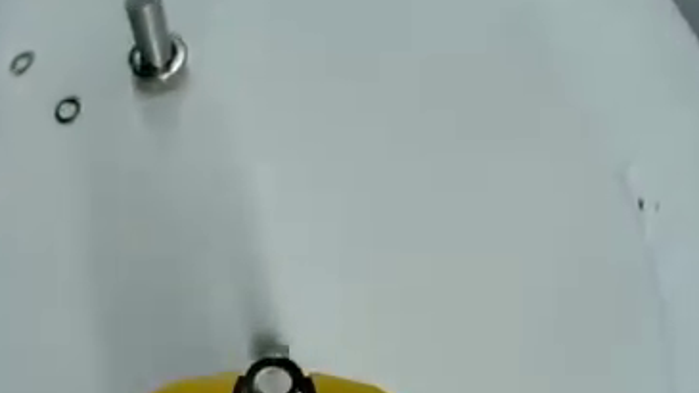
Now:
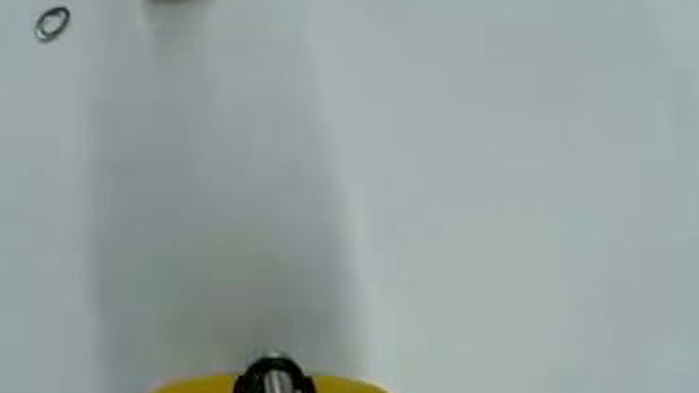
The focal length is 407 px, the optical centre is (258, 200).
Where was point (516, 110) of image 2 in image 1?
[412, 149]
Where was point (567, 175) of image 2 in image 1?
[459, 191]
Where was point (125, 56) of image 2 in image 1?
[126, 136]
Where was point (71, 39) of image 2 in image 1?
[83, 123]
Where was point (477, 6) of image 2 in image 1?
[382, 73]
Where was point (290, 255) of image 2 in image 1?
[253, 267]
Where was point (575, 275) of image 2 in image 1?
[472, 264]
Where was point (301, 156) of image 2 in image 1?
[255, 200]
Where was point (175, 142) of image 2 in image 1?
[169, 197]
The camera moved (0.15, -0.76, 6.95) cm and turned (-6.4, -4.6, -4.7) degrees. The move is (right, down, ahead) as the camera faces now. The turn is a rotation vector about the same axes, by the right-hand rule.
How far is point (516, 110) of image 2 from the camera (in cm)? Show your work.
Match in image 1: (412, 149)
Lens distortion: too large to triangulate
Depth ≈ 15.0 cm
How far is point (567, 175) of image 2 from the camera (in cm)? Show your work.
Match in image 1: (459, 191)
Lens distortion: too large to triangulate
Depth ≈ 14.3 cm
